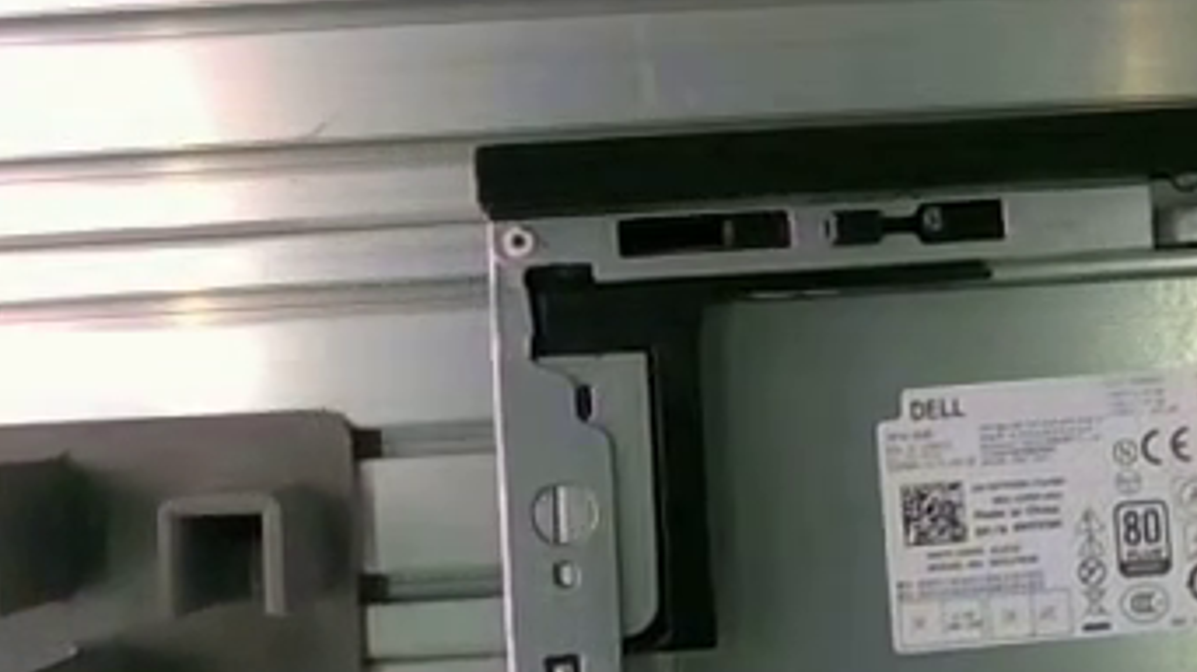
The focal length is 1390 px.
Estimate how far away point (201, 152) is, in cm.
38.0
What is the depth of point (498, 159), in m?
0.210
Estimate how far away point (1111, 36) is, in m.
0.387
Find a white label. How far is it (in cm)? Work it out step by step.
Position in the image: (1125, 505)
Opposite edges: (1107, 374), (1129, 632)
Size in the image = √((1129 - 1107)² + (632 - 374)²) = 259 px
Physical size ≈ 4.2 cm
Distance = focal length · physical size / size in the image = 1390 · 4.2 / 259 = 22.5 cm
